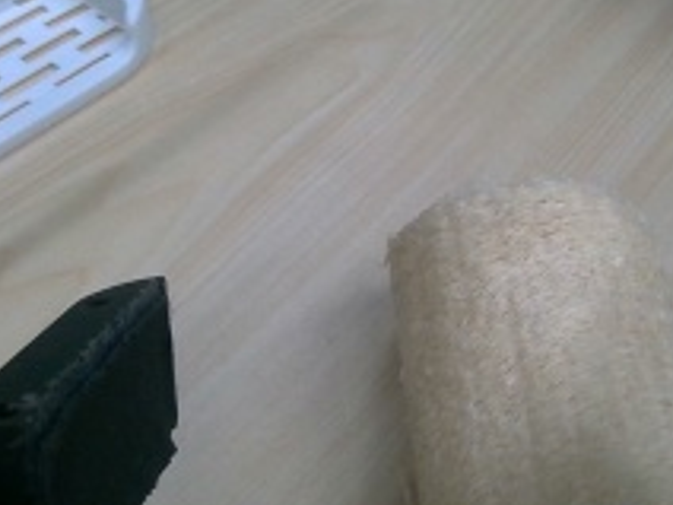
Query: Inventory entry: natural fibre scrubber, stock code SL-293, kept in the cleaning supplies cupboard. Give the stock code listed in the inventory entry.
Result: The stock code is SL-293.
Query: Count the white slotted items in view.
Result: There is one white slotted item.
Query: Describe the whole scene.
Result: A light surface with a wood-grain pattern fills the background. A beige, fibrous cylinder rests on the right, and the corner of a white slotted rack or tray shows at the upper left. A dark, worn-edged gripper finger reaches in from the lower left.
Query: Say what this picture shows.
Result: A rough beige cylindrical object that looks like a loofah lies on a light wood-grain surface, with a dark gripper finger at the lower left and part of a white slotted item at the upper left.
Query: So how far is the sponge at pixel (550, 376) from the surface at (360, 242)? Don't use digits.
Result: nine centimetres
